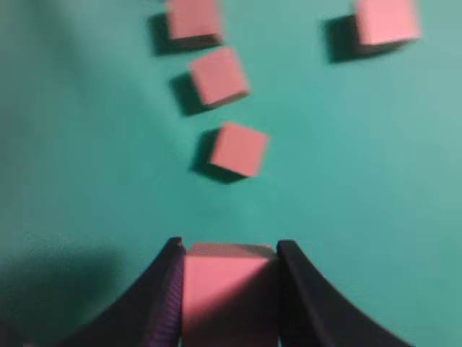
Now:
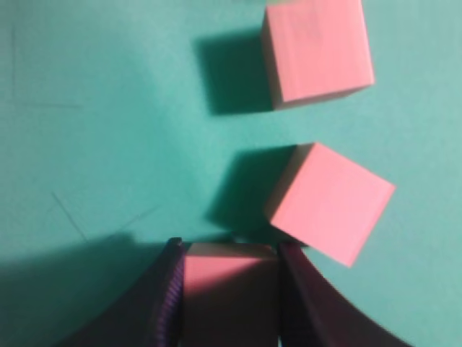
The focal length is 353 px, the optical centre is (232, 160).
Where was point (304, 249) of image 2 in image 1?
[243, 178]
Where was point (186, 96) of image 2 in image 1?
[169, 110]
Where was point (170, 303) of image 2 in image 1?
on the gripper
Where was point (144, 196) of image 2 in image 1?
[158, 164]
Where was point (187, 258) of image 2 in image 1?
on the gripper
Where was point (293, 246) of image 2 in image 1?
on the gripper
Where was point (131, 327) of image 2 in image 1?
on the gripper
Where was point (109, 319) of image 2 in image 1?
on the gripper
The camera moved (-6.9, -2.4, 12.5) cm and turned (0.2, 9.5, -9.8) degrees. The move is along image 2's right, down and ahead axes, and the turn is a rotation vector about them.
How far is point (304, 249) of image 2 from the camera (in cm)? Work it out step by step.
Same point in image 1: (243, 178)
Lens distortion: small
Without the rotation = (243, 178) rotated by (-0.2, -9.5, 9.8) degrees = (181, 176)
Disparity in x = 181 − 304 = -123 px
Pixels from centre = 181 − 232 = -51 px
Depth = (focal length × move right − pixels from centre × move ahead) / disparity = (353 × (-6.9) − (-51) × 12.5) / (-123) = (-2435.7 − (-637.5)) / (-123) = -1798.2 / (-123) = 14.6 cm
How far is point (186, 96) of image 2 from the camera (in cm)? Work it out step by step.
Same point in image 1: (169, 110)
Lens distortion: small
Without the rotation = (169, 110) rotated by (-0.2, -9.5, 9.8) degrees = (116, 94)
Disparity in x = 116 − 186 = -70 px
Pixels from centre = 116 − 232 = -116 px
Depth = (focal length × move right − pixels from centre × move ahead) / disparity = (353 × (-6.9) − (-116) × 12.5) / (-70) = (-2435.7 − (-1450)) / (-70) = -985.7 / (-70) = 14.1 cm
